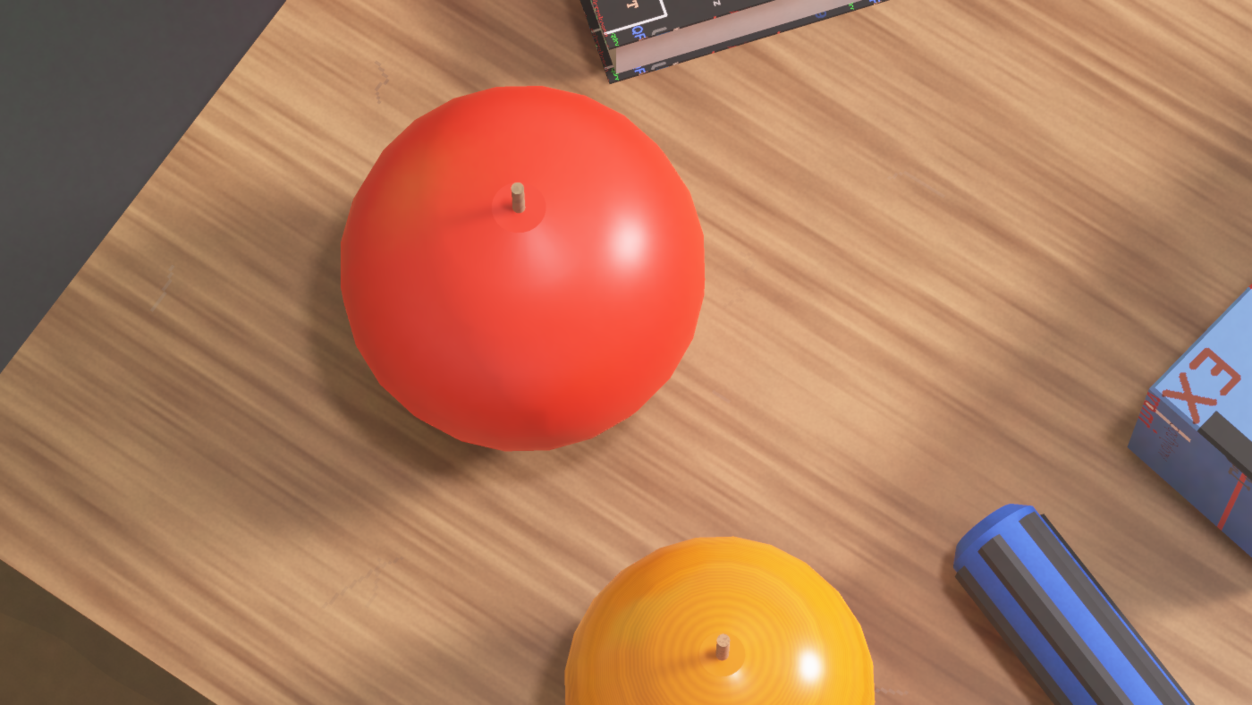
If you measured straight from the point at 416,414 to the point at 1133,685 with a ruler, what would you get?
[A] 0.022 metres [B] 0.043 metres [C] 0.154 metres [D] 0.081 metres
Answer:
[C] 0.154 metres
Quick one: depth of the point at 55,618?
[A] 3.453 metres [B] 1.587 metres [C] 0.729 metres
Answer:
[B] 1.587 metres
What depth would a depth sensor at the camera report for the point at 416,414?
[A] 0.439 metres [B] 0.827 metres
Answer:
[B] 0.827 metres
What depth does the camera see the point at 1133,685 at?
[A] 2.625 metres [B] 0.818 metres [C] 1.466 metres
Answer:
[B] 0.818 metres
Which lies at the greater depth: the point at 54,630 or the point at 1023,343?
[A] the point at 1023,343 [B] the point at 54,630
Answer:
[B] the point at 54,630
